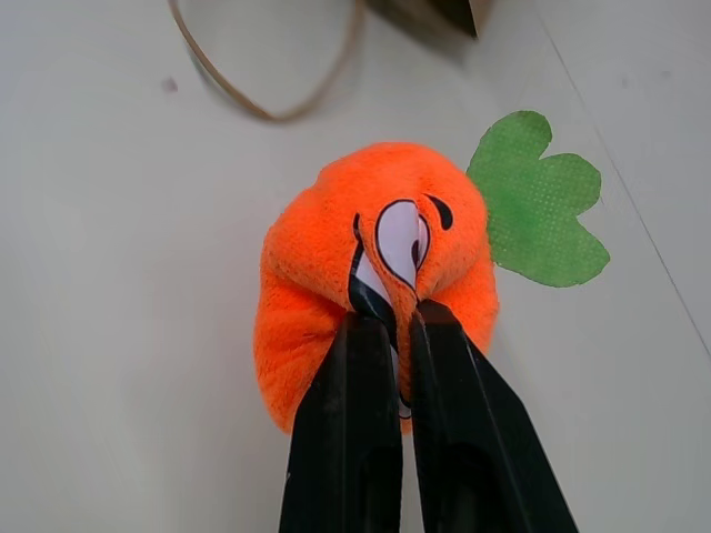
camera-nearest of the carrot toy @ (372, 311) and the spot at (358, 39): The carrot toy @ (372, 311)
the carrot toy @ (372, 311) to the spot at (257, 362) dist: 4.0 cm
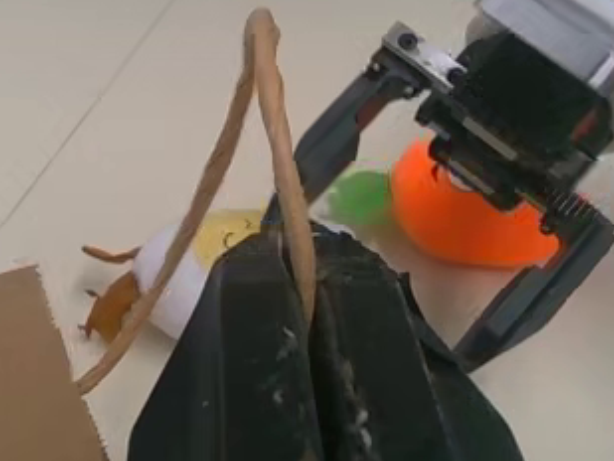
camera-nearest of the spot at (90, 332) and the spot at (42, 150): The spot at (90, 332)
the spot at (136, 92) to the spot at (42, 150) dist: 7.9 cm
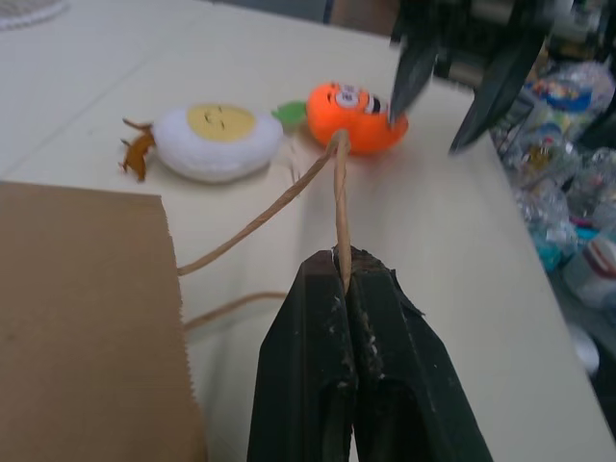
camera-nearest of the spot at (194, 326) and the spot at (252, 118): The spot at (194, 326)
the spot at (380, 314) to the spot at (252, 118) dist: 25.0 cm
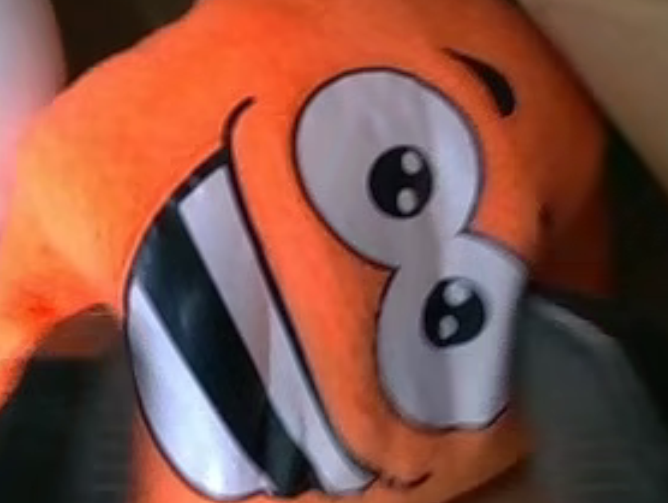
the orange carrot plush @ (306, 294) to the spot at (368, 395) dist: 1.2 cm
